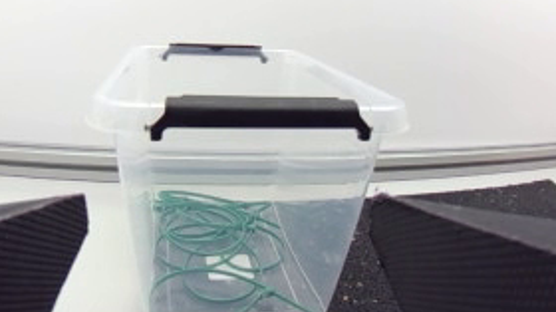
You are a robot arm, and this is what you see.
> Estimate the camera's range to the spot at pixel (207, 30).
Approx. 0.588 m
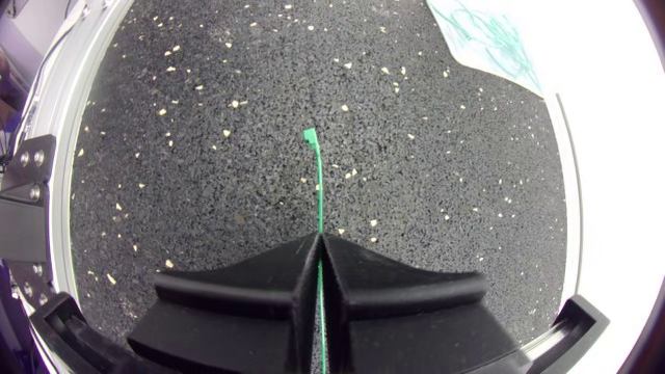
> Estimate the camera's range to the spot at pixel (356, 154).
Approx. 0.158 m
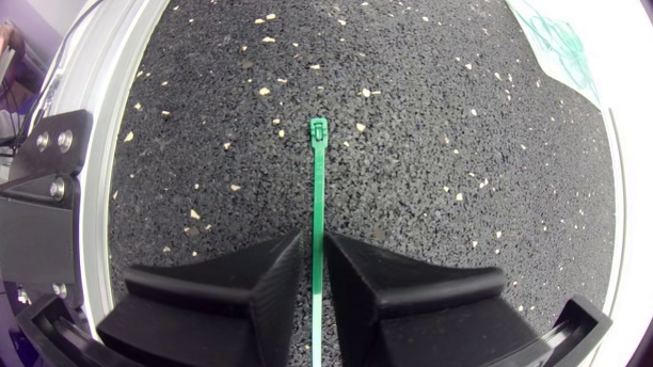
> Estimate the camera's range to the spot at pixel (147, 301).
Approx. 0.036 m
